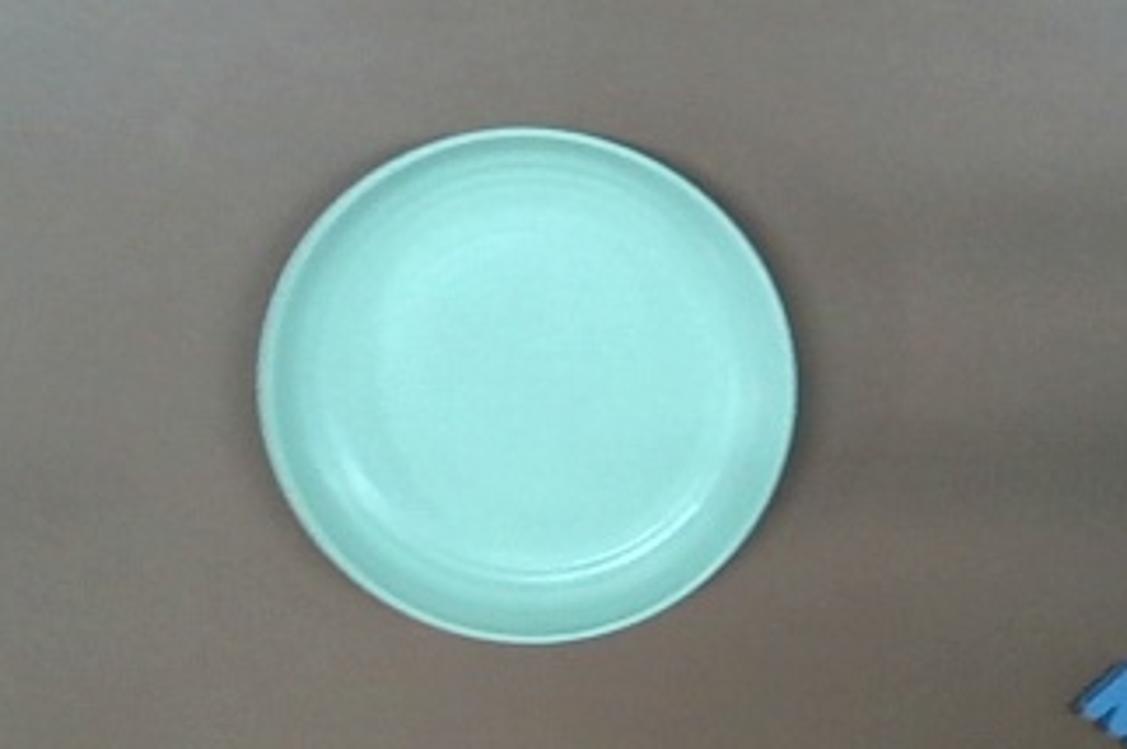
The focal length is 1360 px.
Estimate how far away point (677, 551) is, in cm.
54.0
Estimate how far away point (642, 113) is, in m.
0.508
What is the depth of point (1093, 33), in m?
0.506
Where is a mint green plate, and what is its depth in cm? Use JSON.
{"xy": [526, 358], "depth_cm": 52.8}
